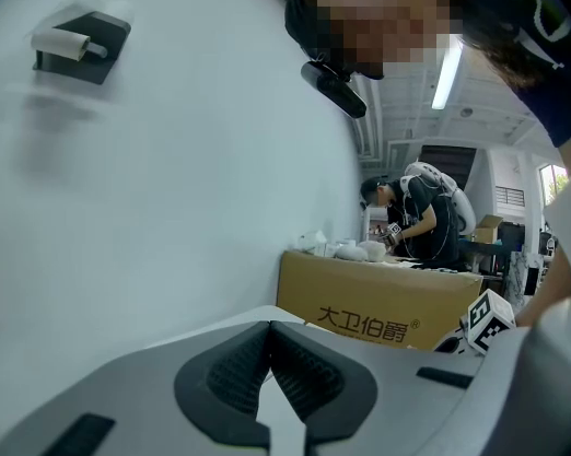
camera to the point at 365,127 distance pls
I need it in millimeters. Around 2642 mm.
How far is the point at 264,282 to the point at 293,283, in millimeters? Around 140 mm.
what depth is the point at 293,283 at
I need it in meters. About 0.737 m.
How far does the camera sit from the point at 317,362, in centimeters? Depth: 6.3 cm.
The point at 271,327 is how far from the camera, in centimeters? 9.3 cm from the camera.
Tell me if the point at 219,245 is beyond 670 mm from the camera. no
